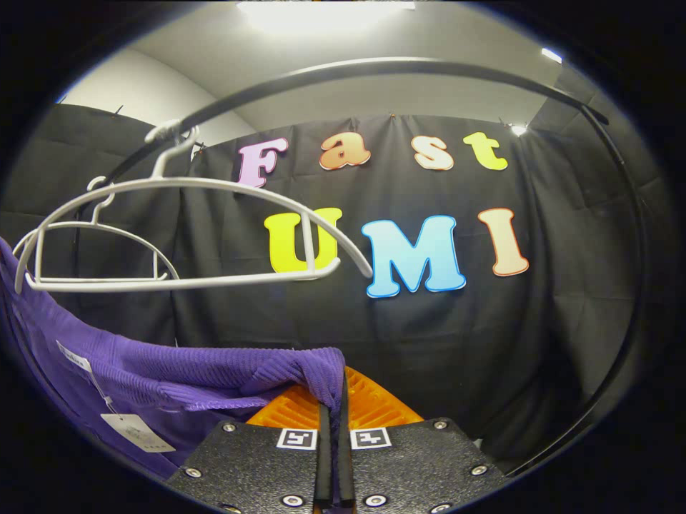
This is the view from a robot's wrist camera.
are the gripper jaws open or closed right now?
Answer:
The gripper looks closed, with its fingers together.
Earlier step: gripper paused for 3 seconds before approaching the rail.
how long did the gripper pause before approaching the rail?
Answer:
It paused for 3 seconds.
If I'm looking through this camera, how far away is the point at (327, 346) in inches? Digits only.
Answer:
29.2
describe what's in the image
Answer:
A wrist-camera view of a gripper holding purple ribbed fabric near white hangers, with colorful letters on a black curtain behind.
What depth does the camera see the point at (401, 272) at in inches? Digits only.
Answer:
31.3
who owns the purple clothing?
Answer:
Can't tell from the photo.
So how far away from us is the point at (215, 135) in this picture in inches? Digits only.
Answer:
61.4
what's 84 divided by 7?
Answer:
It's 12.
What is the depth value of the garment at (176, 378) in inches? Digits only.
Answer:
4.3
